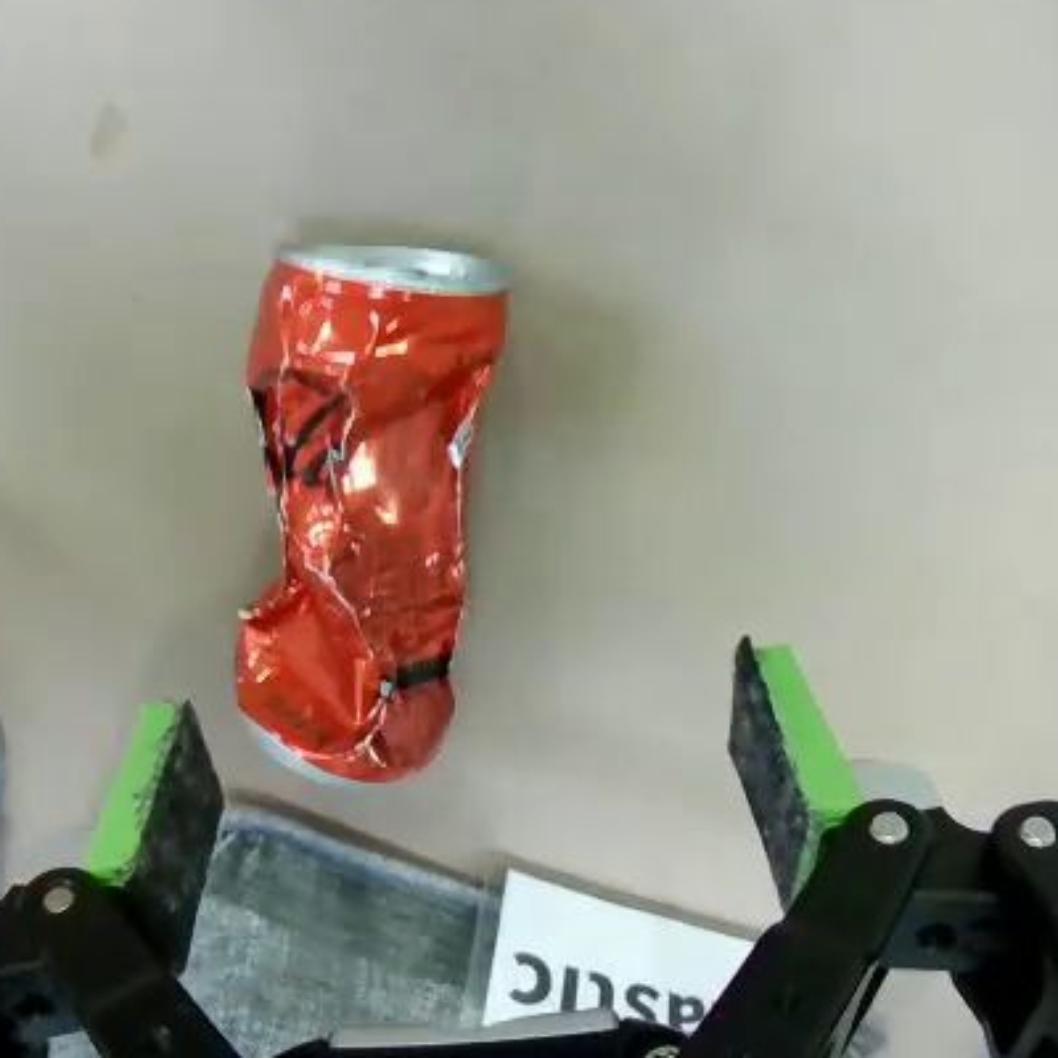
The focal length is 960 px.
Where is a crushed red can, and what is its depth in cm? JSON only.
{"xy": [371, 355], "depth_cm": 18.4}
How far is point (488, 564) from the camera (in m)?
0.25
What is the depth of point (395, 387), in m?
0.19
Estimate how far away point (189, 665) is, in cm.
26.1
